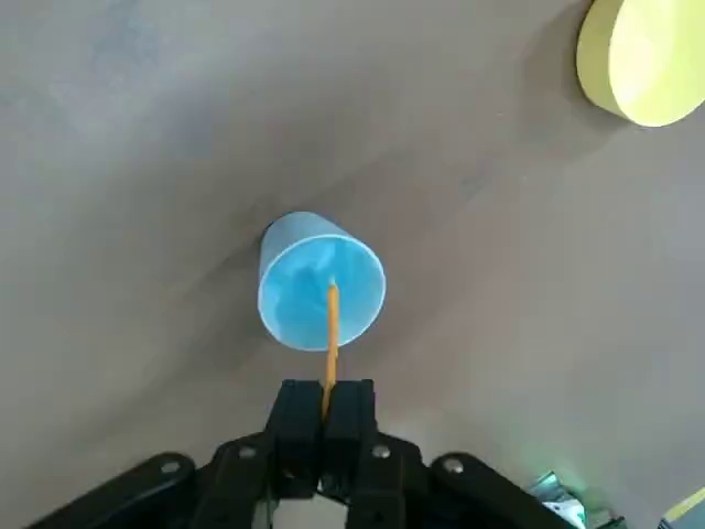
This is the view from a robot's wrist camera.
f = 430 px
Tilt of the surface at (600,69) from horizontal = 76°
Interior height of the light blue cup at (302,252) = 3.0 inches
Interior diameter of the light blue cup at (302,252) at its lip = 2.7 inches
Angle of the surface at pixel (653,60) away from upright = 81°
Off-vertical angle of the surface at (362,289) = 6°
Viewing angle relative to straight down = 29°
